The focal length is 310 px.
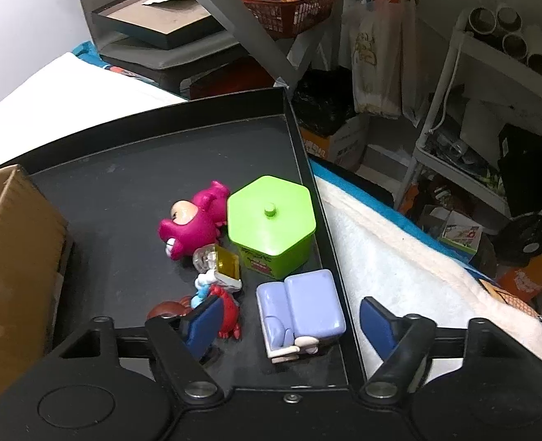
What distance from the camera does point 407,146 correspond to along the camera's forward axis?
2.438 feet

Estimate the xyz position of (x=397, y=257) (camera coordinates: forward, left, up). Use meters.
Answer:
(0.197, -0.086, -0.025)

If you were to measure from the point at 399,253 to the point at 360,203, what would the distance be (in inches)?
1.96

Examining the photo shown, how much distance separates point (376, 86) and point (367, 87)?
2.1cm

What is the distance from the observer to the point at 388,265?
0.642 feet

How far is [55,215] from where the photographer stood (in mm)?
203

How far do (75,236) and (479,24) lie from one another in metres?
0.557

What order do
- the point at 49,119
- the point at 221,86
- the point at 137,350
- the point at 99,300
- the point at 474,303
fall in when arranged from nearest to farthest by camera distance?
the point at 137,350 → the point at 474,303 → the point at 99,300 → the point at 49,119 → the point at 221,86

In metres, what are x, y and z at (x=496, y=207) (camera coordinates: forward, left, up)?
(0.451, -0.411, 0.027)

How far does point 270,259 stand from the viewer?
17.2cm

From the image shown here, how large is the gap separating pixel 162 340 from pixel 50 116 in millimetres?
484

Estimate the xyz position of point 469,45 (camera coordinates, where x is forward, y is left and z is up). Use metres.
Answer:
(0.312, -0.273, 0.249)

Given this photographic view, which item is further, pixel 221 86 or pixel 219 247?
pixel 221 86

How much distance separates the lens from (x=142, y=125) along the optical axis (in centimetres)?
28.0

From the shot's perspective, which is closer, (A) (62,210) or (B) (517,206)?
(A) (62,210)

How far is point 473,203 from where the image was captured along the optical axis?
0.577m

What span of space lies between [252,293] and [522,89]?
642 mm

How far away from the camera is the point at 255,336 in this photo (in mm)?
184

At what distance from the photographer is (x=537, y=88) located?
27.2cm

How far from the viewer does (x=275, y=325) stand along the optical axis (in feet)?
0.496

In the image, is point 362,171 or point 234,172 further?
point 362,171

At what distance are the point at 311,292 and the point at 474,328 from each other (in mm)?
94

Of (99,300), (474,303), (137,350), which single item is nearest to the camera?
(137,350)
